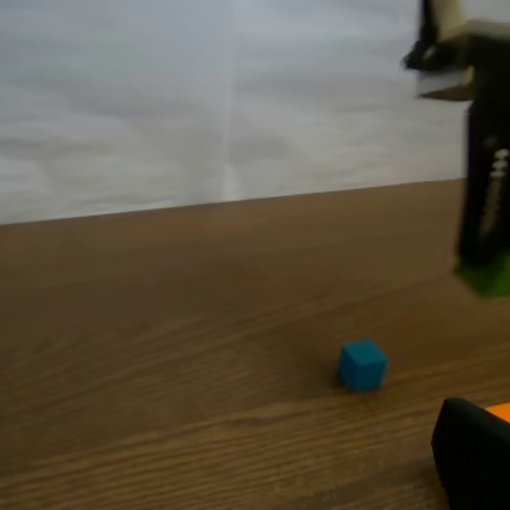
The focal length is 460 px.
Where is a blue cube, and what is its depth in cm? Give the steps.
Pixel: (361, 363)
Endpoints: (362, 340), (362, 390)
Size in pixels = 390 - 340 = 50 px
Physical size ≈ 3.8 cm
Depth = focal length * physical size / size in pixels = 460 * 3.8 / 50 = 35.0 cm
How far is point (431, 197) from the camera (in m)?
0.738
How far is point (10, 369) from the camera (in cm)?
36.6
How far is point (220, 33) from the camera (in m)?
0.576
